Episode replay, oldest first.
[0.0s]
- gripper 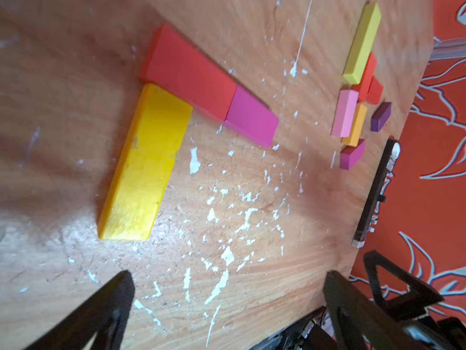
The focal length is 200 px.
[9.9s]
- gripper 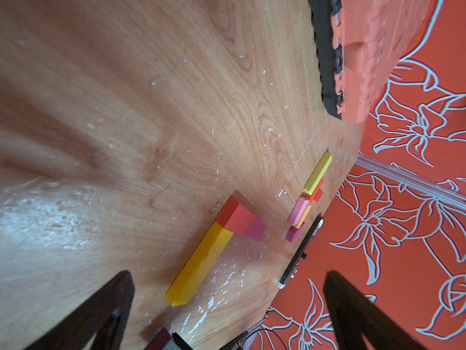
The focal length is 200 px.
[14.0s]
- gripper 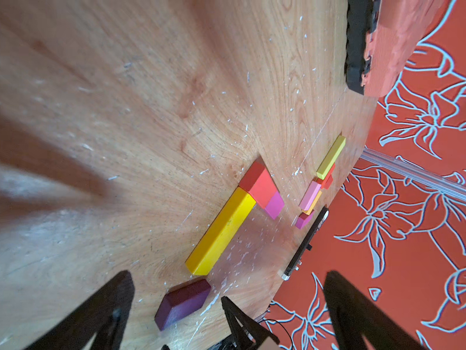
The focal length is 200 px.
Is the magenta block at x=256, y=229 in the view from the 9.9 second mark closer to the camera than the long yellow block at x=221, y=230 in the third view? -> Nope.
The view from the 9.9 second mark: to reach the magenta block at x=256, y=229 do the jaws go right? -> Yep.
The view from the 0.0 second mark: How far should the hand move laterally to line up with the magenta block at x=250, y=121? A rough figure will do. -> Right 2 cm.
